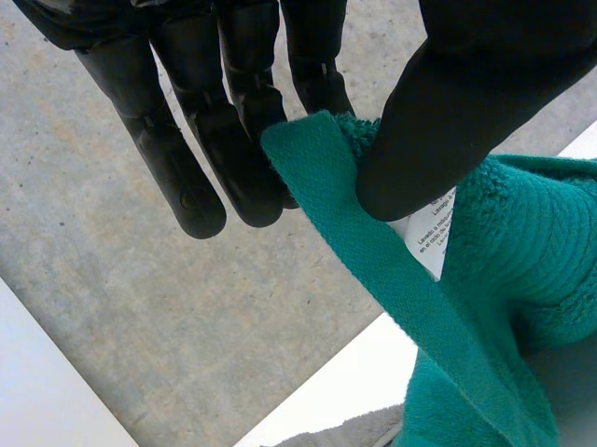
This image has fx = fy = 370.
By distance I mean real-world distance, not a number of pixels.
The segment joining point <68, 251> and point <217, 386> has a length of 34 cm.
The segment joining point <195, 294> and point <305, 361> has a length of 22 cm.
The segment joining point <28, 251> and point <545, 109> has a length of 98 cm.
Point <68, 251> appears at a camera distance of 61 cm.
